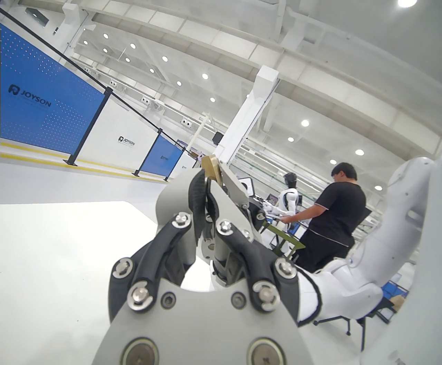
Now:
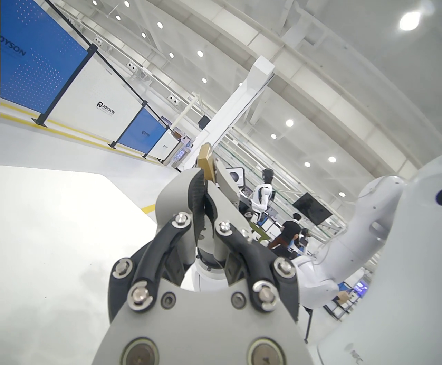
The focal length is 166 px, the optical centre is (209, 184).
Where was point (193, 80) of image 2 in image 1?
[202, 102]
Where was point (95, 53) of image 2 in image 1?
[111, 94]
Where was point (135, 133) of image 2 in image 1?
[155, 159]
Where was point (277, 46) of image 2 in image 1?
[278, 52]
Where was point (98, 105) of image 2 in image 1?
[120, 139]
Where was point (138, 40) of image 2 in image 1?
[147, 76]
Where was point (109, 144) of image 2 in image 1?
[133, 173]
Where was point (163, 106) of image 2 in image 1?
[178, 130]
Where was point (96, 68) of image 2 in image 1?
[114, 107]
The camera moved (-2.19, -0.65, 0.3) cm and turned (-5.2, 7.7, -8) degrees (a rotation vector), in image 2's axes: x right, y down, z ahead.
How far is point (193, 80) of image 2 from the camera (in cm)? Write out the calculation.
In image 1: (202, 102)
Lens distortion: small
Without the rotation = (202, 102) rotated by (5.2, -7.7, 8) degrees = (192, 80)
Shift in x = 192 - 193 = -1 px, too small to triangulate
Depth by eye ≈ 580.3 cm
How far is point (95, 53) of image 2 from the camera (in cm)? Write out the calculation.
In image 1: (111, 94)
Lens distortion: too large to triangulate
Depth by eye ≈ 185.4 cm
